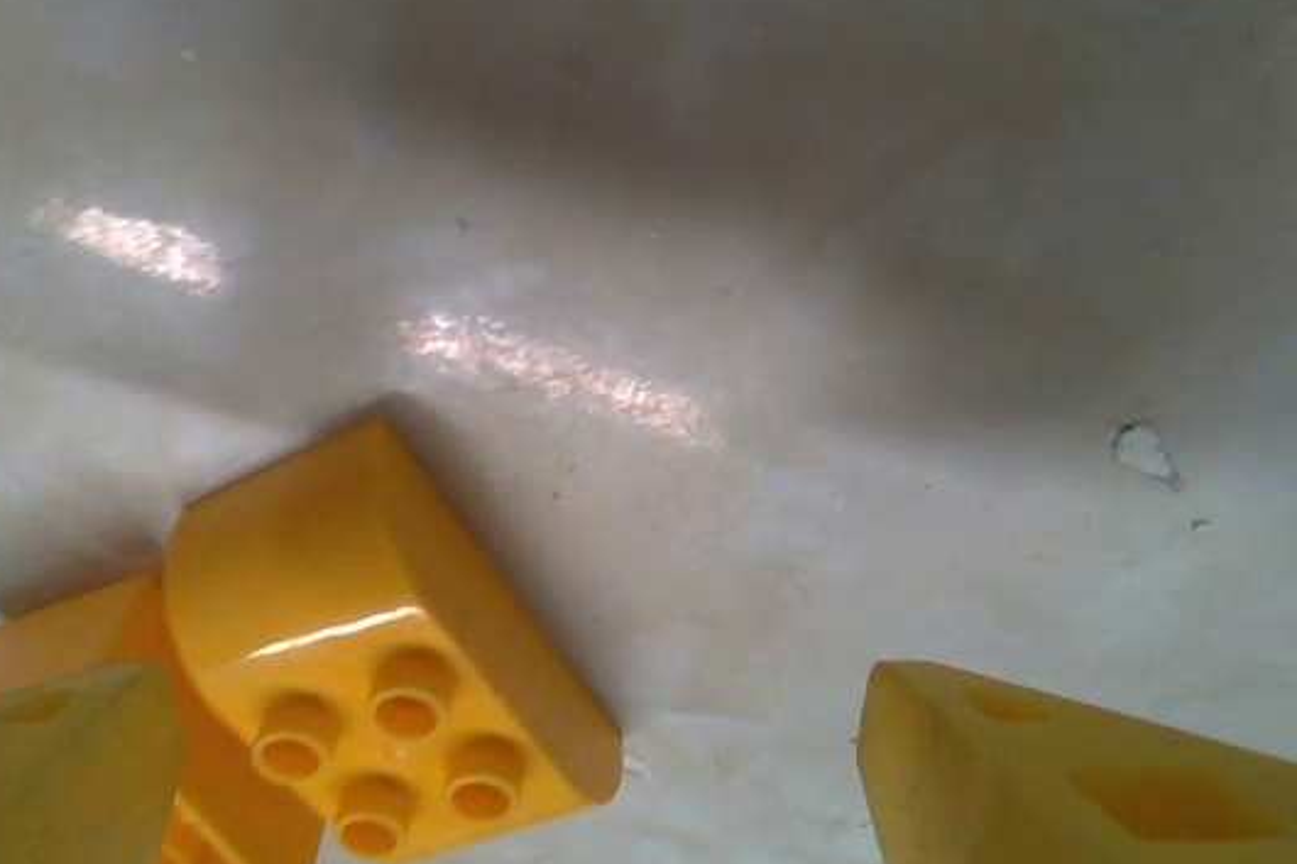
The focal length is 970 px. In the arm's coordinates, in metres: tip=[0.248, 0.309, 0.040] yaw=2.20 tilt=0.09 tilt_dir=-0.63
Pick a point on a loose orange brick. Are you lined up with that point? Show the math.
Loose orange brick: pixel (387, 662)
Going straight down, the gripper lands at: (538, 515)
Error right in the picture ≈ -0.016 m
Error up in the picture ≈ -0.007 m
Picture right, in the arm's axes = (cos(yaw), sin(yaw)) = (cos(2.20), sin(2.20)) = (-0.589, 0.808)
Picture up, in the arm's axes = (-sin(yaw), cos(yaw)) = (-0.808, -0.589)
Move = error right × picture right + error up × picture up = -0.016 × (-0.589, 0.808) + (-0.007) × (-0.808, -0.589) = (0.015, -0.009) m
Goal = tip + move = (0.248, 0.309) + (0.015, -0.009) = (0.263, 0.300) m
Length of the move = √(0.015² + (-0.009)²) = 0.017 m
Lined up (within 0.02 m)? 0.017 < 0.02, so yes
